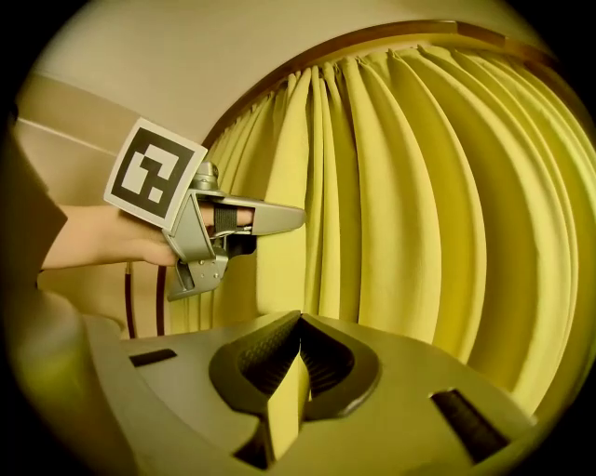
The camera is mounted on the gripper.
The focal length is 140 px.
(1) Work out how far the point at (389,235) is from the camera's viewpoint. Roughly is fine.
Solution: ~20 centimeters
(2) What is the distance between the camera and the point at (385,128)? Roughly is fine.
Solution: ~24 centimeters
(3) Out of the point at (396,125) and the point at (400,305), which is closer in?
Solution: The point at (400,305)
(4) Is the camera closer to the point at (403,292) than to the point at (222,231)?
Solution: No
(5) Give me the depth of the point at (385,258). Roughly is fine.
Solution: ~20 centimeters
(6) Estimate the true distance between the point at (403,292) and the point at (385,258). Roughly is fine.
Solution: ~6 centimeters
